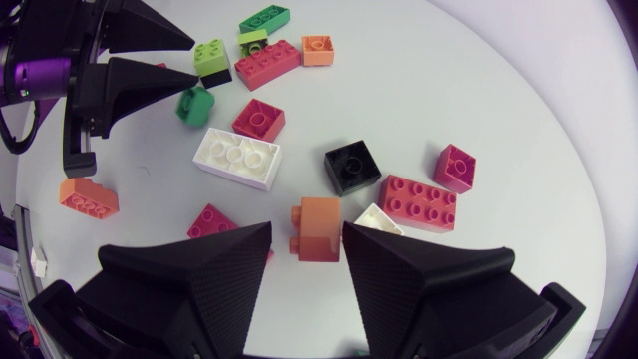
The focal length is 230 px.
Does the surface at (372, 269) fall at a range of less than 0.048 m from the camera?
No

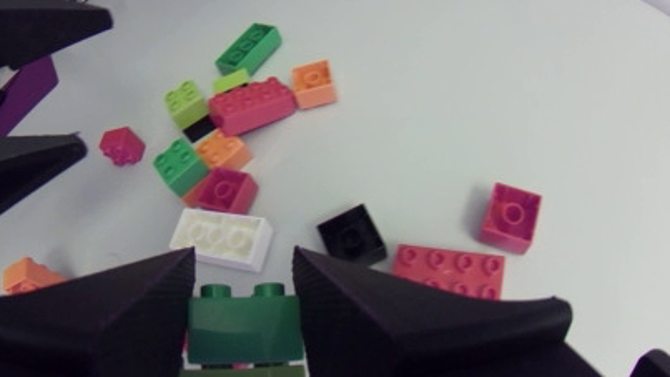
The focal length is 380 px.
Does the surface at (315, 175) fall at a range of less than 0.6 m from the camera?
Yes

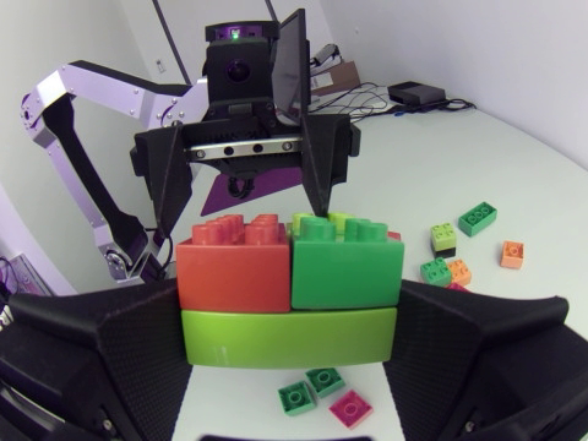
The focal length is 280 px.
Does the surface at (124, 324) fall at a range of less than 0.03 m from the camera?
No

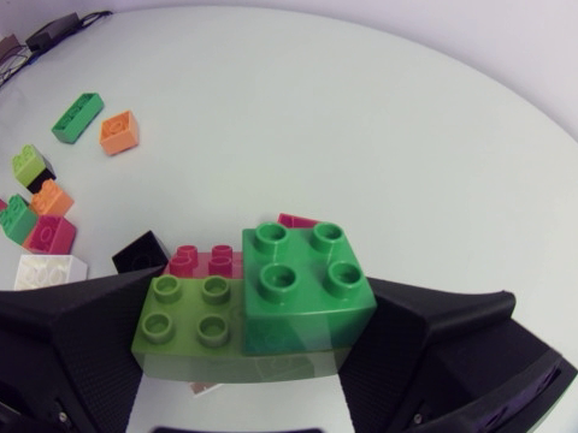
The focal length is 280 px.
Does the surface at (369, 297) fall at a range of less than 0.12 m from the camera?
Yes

